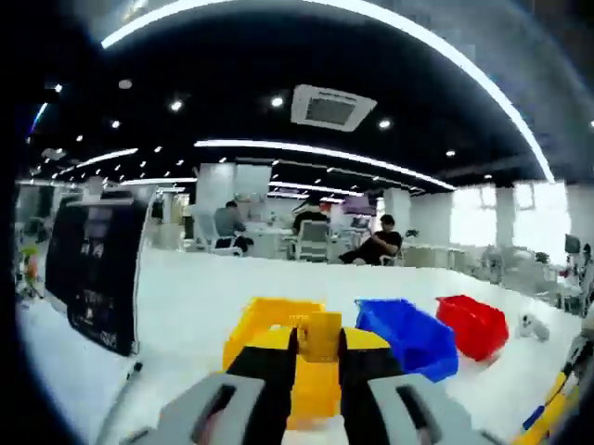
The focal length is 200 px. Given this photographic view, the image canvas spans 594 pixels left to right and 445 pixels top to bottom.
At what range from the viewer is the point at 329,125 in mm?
2469

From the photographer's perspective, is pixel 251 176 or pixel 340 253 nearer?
pixel 340 253

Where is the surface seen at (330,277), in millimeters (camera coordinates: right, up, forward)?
(78, -152, 763)

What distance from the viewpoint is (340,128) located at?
99.04 inches

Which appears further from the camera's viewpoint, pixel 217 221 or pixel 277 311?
pixel 217 221

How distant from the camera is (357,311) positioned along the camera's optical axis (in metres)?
0.450

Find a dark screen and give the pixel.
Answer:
(97, 273)

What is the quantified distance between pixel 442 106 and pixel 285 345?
3.049 m

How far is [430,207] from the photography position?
17.218 feet

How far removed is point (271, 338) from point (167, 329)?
29.5 centimetres

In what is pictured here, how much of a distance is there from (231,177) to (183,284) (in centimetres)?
462.7

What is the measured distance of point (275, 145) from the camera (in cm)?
351.5

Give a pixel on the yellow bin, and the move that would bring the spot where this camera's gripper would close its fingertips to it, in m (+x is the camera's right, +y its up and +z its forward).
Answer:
(263, 320), offset (-0.071, -0.073, 0.150)

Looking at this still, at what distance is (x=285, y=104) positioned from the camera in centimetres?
225.1

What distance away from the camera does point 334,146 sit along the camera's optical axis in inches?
144.45

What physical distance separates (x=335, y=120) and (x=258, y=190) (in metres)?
2.150

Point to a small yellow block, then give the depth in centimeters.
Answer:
(317, 332), 10.5 centimeters

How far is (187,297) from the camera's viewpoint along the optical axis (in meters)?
0.395

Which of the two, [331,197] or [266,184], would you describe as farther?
[331,197]

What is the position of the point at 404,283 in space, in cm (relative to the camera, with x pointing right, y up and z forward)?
(38.7, -18.3, 73.6)
